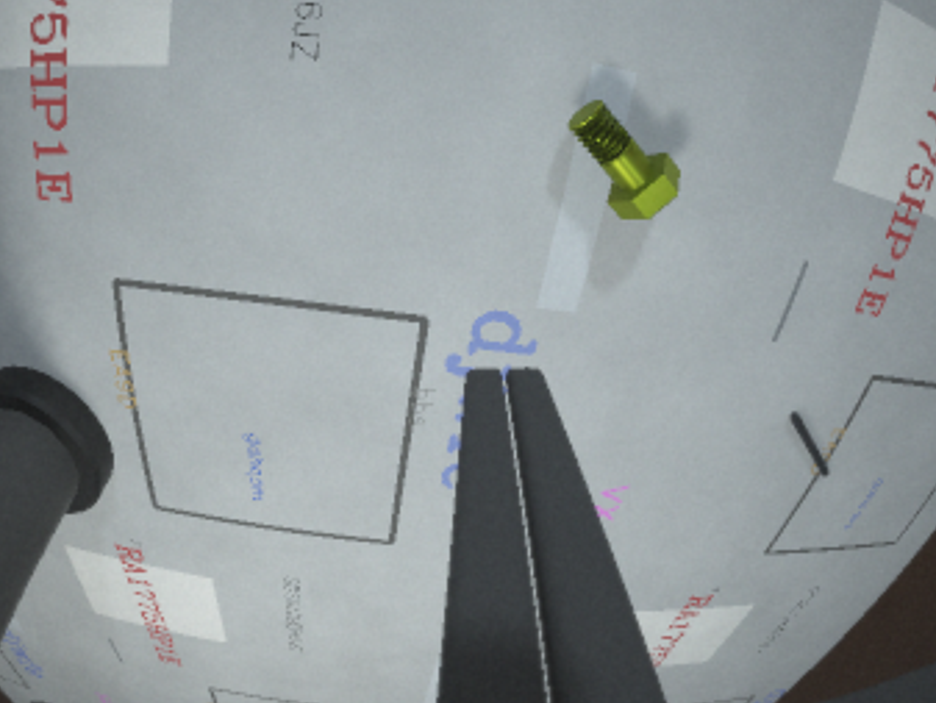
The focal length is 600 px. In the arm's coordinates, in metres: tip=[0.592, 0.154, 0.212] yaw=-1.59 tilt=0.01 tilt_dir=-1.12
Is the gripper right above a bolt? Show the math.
Bolt: pixel (626, 165)
Where the gripper would land: (466, 172)
Offset right in the image ≈ 0.054 m
Offset up in the image ≈ 0.010 m
Image right, in the arm's axes = (cos(yaw), sin(yaw)) = (cos(-1.59), sin(-1.59)) = (-0.019, -1.000)
Image up, in the arm's axes = (-sin(yaw), cos(yaw)) = (1.000, -0.019)
Move = offset right · image right + offset up · image up = 0.054 · (-0.019, -1.000) + 0.010 · (1.000, -0.019) = (0.009, -0.054) m
Goal = tip + move = (0.592, 0.154) + (0.009, -0.054) = (0.601, 0.100) m
Length of the move = √(0.009² + (-0.054)²) = 0.055 m
Lined up (within 0.02 m)? 0.055 ≥ 0.02, so no
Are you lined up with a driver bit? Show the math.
Driver bit: pixel (809, 443)
Where the gripper would land: (466, 172)
Offset right in the image ≈ 0.190 m
Offset up in the image ≈ -0.136 m
Image right, in the arm's axes = (cos(yaw), sin(yaw)) = (cos(-1.59), sin(-1.59)) = (-0.019, -1.000)
Image up, in the arm's axes = (-sin(yaw), cos(yaw)) = (1.000, -0.019)
Move = offset right · image right + offset up · image up = 0.190 · (-0.019, -1.000) + (-0.136) · (1.000, -0.019) = (-0.140, -0.187) m
Goal = tip + move = (0.592, 0.154) + (-0.140, -0.187) = (0.452, -0.033) m
Length of the move = √((-0.140)² + (-0.187)²) = 0.234 m
Lined up (within 0.02 m)? 0.234 ≥ 0.02, so no
